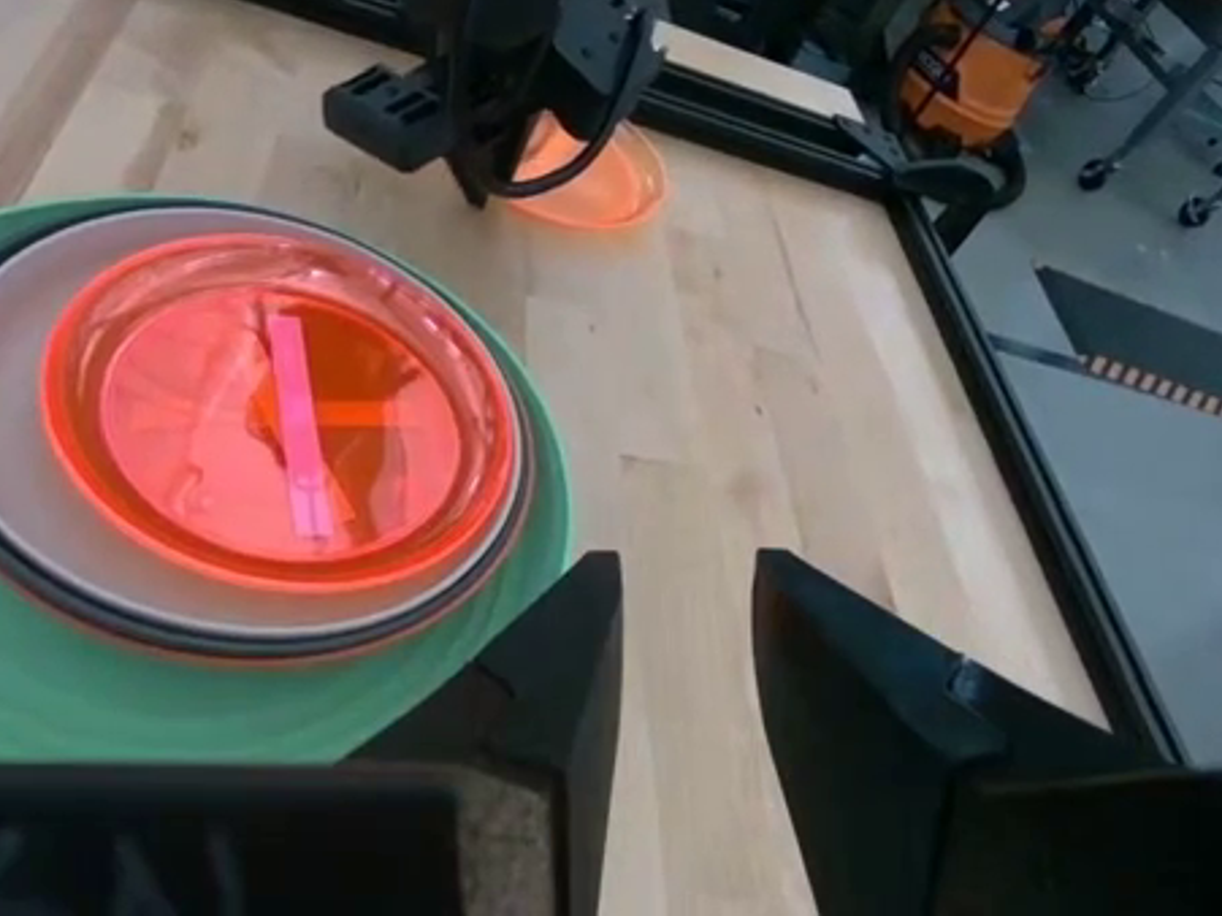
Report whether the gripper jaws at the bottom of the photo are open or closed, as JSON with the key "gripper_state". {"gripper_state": "open"}
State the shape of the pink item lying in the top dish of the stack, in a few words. A long, thin strip
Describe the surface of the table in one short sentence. The table has a light wooden top with a black frame along its edges.
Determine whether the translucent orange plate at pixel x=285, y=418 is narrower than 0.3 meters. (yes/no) Yes
